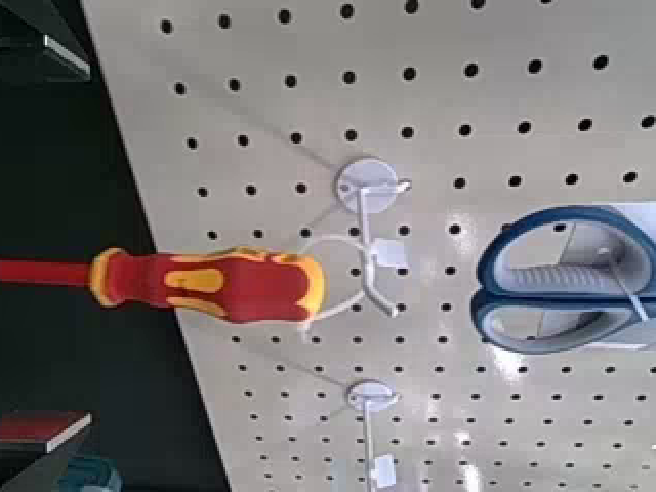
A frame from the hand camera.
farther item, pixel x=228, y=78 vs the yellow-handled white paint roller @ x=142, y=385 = not visible
3D dist the screwdriver @ x=210, y=281 to pixel x=39, y=294 = 227 mm
